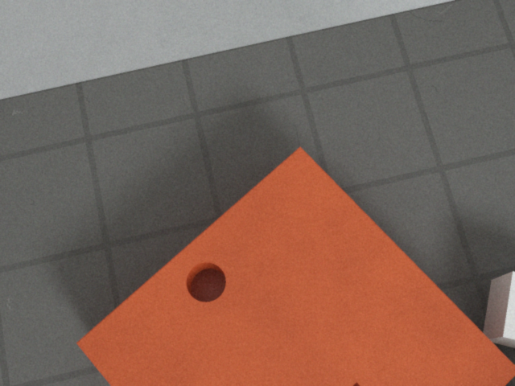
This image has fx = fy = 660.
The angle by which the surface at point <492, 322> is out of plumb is 0°.
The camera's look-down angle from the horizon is 75°.
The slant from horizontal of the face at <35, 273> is 0°.
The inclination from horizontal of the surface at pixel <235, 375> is 0°.
